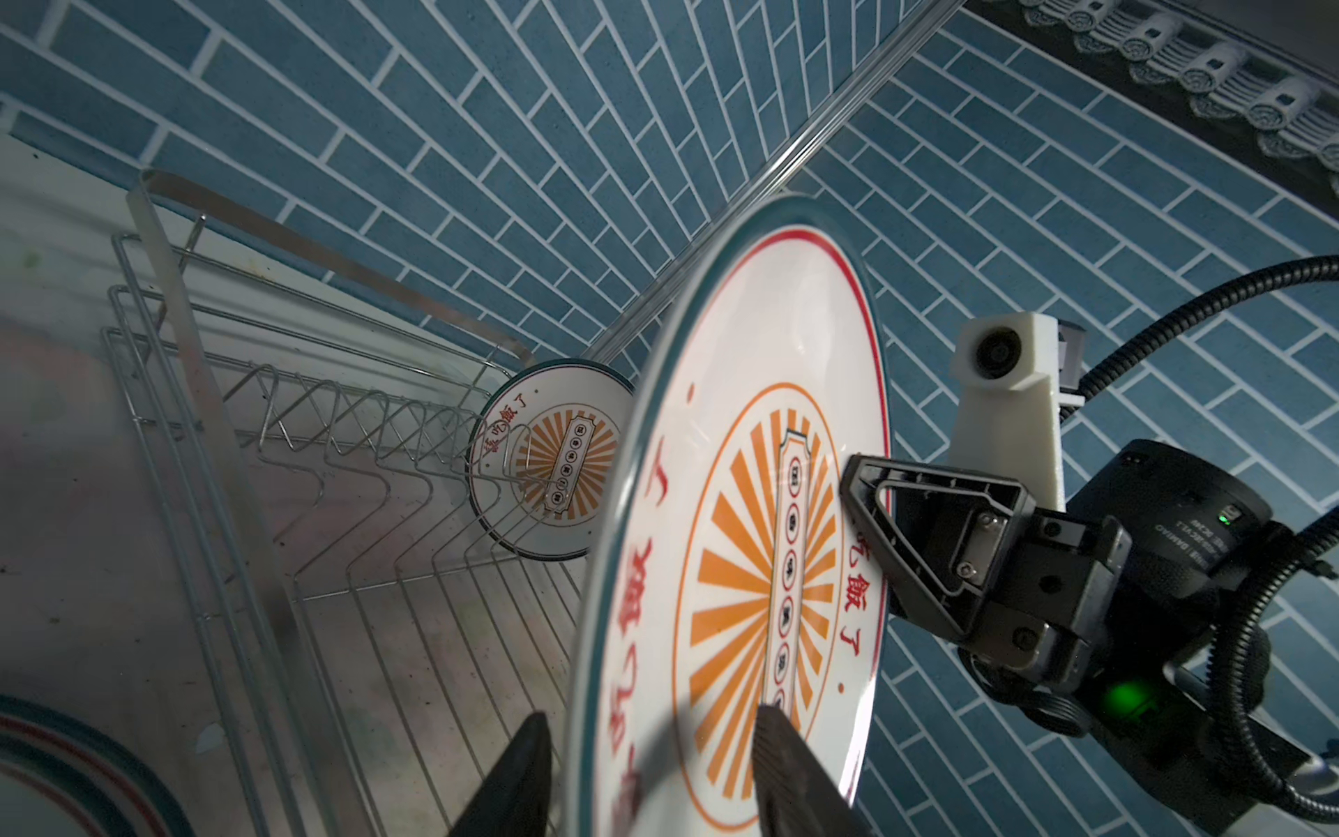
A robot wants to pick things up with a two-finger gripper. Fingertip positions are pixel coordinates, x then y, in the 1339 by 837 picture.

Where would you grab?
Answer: [[142, 573], [209, 564]]

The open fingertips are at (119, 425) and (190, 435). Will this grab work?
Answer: Yes

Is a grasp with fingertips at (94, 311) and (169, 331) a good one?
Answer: No

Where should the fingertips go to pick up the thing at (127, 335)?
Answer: [[113, 388], [169, 398]]

